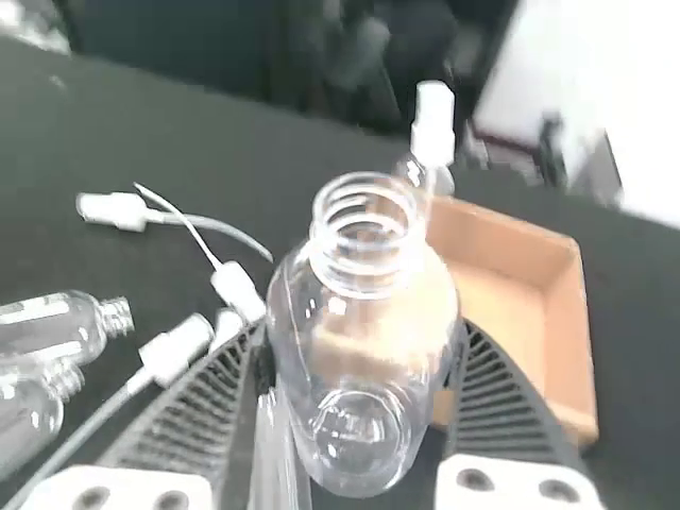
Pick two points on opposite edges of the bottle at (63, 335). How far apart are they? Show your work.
Physical span ≈ 4.4 cm
Edges: (54, 294), (69, 361)
Span in pixels = sqrt((69 - 54)^2 + (361 - 294)^2) = 69 px
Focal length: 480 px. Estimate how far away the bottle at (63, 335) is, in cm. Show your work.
Distance from the camera = focal length * physical span / span in pixels = 480 * 4.4 / 69 = 30.6 cm
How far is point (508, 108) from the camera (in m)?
1.60
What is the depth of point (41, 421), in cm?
25.7
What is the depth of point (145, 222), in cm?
38.2
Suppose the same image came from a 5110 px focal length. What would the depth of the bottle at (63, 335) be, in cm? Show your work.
Distance from the camera = focal length * physical span / span in pixels = 5110 * 4.4 / 69 = 325.9 cm
